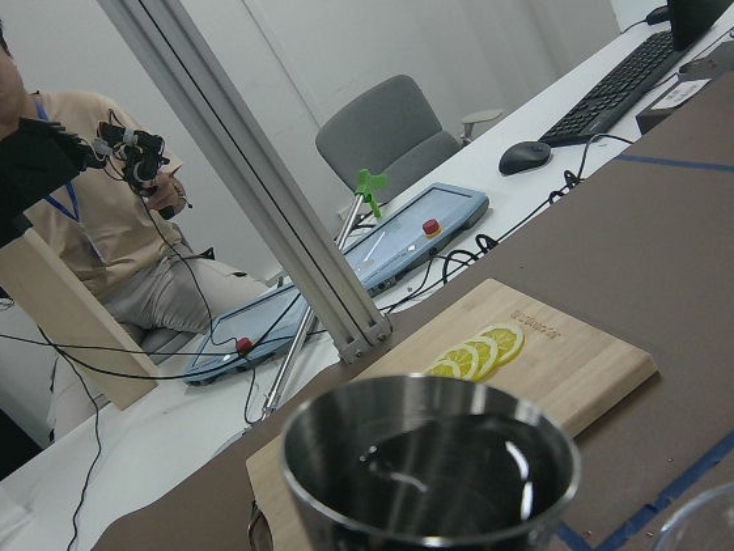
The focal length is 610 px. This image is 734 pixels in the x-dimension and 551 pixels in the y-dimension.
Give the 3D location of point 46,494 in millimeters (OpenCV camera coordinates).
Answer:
(-600, 409, 1119)

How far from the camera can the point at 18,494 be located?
1188mm

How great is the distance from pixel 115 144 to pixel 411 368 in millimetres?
870

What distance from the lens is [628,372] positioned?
45.4cm

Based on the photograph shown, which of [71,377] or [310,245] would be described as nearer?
[310,245]

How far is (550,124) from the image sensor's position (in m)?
1.307

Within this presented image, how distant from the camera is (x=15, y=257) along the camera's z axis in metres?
1.128

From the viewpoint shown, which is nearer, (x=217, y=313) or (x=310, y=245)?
(x=310, y=245)

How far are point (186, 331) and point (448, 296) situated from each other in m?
1.037

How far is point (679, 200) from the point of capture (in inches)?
24.94

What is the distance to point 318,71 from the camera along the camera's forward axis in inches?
101.45

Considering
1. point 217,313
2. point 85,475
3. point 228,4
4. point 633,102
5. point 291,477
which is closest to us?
point 291,477

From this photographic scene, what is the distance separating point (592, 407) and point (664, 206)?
293 millimetres

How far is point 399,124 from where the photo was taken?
6.991 ft

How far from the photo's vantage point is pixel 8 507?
110.4 cm

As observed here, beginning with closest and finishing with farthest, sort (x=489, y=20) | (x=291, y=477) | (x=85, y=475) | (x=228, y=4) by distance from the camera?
(x=291, y=477)
(x=85, y=475)
(x=228, y=4)
(x=489, y=20)

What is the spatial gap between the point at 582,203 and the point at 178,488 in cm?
57.8

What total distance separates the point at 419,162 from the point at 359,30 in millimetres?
833

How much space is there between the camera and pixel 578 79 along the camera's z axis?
1.458 m

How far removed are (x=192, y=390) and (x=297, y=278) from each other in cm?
60.1

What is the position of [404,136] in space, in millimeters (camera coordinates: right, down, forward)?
(132, -484, 2140)

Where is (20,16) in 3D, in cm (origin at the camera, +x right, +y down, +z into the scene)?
(-123.6, -92.4, 217.4)

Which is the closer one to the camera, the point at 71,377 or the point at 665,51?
the point at 665,51
